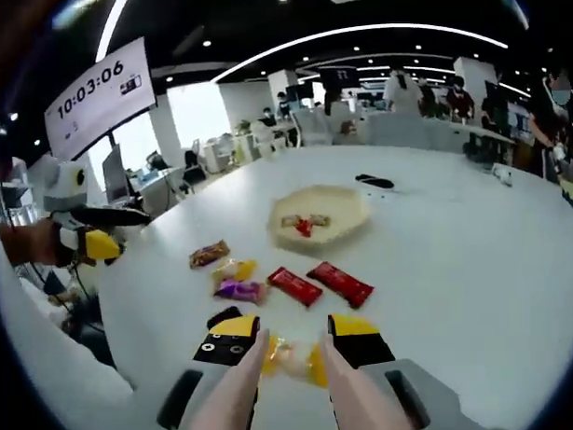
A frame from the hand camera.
What's the depth to the yellow candy near <293, 359> (centimetres)? Round it. Around 16 cm.
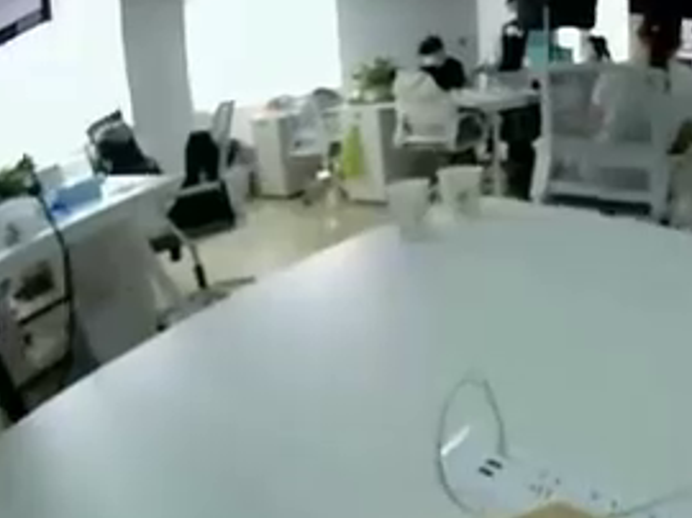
What's the depth to pixel <442, 506> (centimetres)? Round it. Around 33 cm.
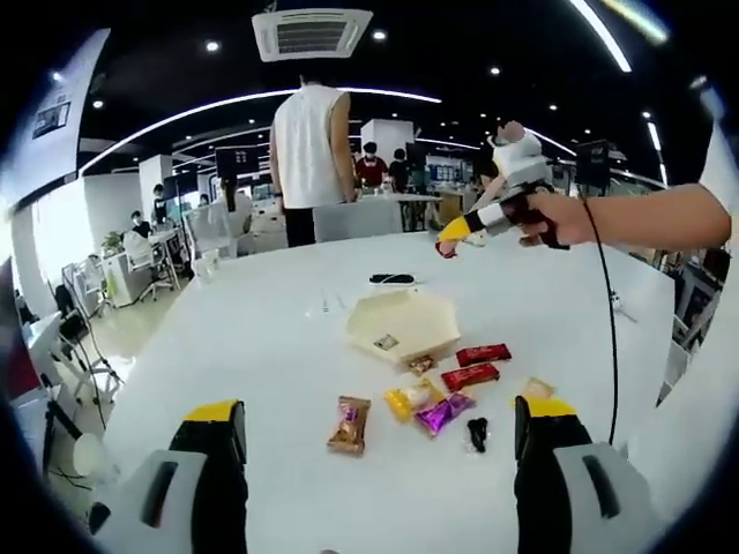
What's the depth to the yellow packet near <412, 399> (centimetres)? Round it. Around 29 cm.
